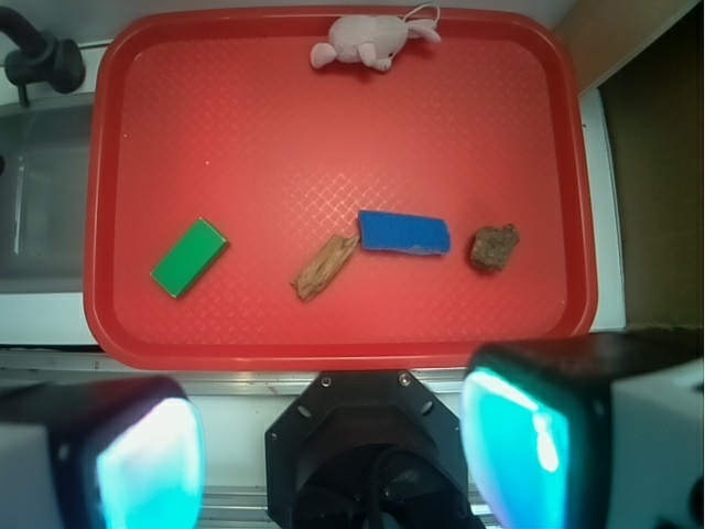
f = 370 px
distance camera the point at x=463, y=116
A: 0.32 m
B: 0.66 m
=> A
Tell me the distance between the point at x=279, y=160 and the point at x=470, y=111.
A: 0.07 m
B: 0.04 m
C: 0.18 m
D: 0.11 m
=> C
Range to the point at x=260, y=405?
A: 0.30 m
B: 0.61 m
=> A
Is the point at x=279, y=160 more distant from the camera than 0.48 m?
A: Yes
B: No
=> B
